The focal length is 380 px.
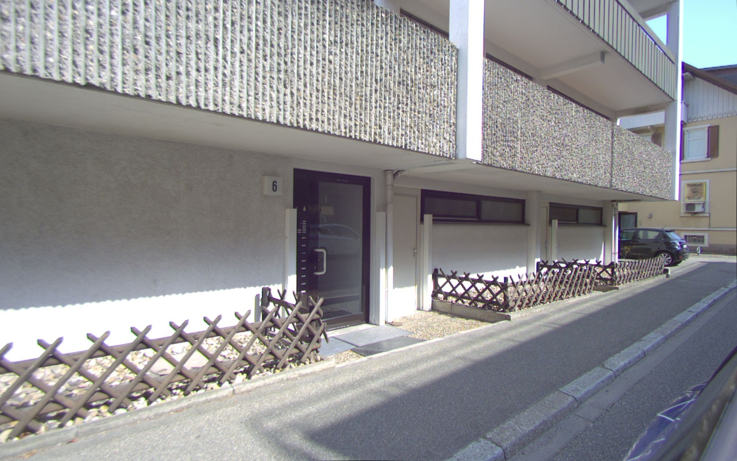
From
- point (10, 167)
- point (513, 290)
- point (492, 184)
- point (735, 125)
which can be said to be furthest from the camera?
point (735, 125)

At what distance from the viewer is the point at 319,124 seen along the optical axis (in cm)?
335

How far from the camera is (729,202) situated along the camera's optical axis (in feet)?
68.9

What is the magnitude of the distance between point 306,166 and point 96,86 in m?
2.85

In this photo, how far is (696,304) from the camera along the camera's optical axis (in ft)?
23.5

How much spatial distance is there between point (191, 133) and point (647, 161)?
10.2 metres

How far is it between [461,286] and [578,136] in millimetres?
3331

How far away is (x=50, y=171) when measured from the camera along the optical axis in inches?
134

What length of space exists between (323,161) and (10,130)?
3.13m

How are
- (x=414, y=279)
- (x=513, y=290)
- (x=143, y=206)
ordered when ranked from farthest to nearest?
(x=513, y=290) → (x=414, y=279) → (x=143, y=206)

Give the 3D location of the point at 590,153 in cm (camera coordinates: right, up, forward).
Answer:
(423, 129, 709)

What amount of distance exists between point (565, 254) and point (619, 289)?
192 cm

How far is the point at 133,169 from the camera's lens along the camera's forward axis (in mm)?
3800

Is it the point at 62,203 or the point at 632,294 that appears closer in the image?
the point at 62,203

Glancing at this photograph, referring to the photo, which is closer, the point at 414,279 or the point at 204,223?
the point at 204,223

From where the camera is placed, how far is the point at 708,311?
22.9 feet

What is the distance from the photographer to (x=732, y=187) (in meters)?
20.9

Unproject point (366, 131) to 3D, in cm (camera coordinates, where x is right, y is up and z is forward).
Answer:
(3, 88, 369)

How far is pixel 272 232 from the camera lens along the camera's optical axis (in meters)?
4.75

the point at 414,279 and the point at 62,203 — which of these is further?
the point at 414,279

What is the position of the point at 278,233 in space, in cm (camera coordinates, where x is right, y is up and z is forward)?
(-107, -9, 480)

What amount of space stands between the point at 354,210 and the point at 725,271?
45.7 ft

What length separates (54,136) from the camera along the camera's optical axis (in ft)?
11.2
